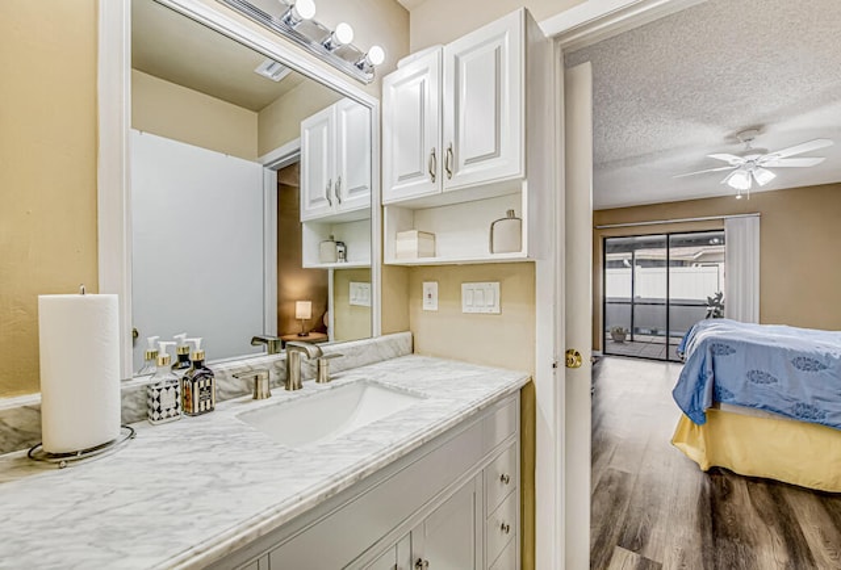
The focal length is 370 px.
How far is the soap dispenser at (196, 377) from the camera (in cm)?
94.4
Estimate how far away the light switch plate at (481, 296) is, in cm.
154.8
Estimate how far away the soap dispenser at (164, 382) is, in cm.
89.6
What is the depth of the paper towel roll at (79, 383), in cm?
69.8
